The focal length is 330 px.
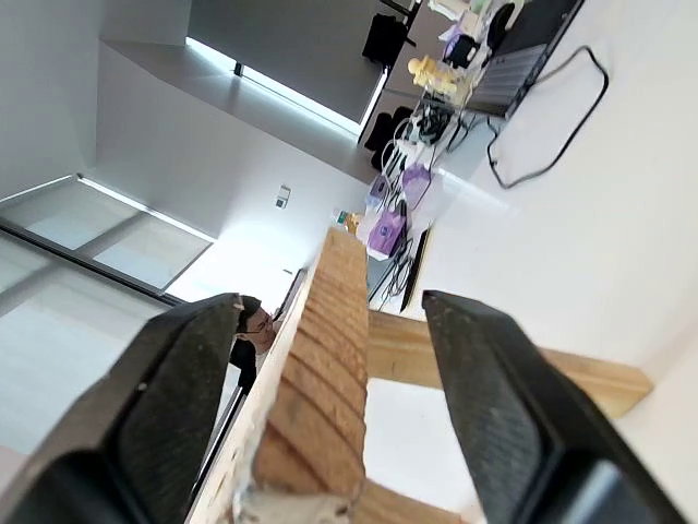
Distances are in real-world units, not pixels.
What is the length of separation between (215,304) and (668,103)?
41.5cm

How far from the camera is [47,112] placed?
75.78 inches

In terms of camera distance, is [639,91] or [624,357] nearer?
[624,357]

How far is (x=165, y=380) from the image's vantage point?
65 mm

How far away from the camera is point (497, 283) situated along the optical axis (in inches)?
16.46

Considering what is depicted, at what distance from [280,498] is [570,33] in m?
0.732

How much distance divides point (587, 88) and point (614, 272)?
288mm

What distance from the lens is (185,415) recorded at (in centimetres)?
7.2

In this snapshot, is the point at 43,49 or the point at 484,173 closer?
the point at 484,173

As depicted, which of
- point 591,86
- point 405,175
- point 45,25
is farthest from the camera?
point 45,25

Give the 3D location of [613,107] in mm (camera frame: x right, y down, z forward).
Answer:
(298, -188, 356)

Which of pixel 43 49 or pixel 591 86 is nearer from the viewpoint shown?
pixel 591 86

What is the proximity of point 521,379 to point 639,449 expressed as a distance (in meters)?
0.221

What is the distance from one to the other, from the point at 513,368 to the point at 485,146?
702 mm

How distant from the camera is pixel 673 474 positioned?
178 mm

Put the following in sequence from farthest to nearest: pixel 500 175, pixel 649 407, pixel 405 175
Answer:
pixel 405 175 → pixel 500 175 → pixel 649 407

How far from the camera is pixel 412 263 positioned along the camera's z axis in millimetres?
748

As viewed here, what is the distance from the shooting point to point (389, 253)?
899 millimetres

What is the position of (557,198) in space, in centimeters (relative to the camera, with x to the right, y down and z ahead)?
(25.3, -9.6, 38.2)

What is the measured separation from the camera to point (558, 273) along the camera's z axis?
0.329 metres

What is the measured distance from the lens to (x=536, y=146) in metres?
0.475

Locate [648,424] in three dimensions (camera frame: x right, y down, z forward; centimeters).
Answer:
(19.1, 8.8, 20.2)

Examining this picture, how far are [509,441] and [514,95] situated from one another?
2.327 feet
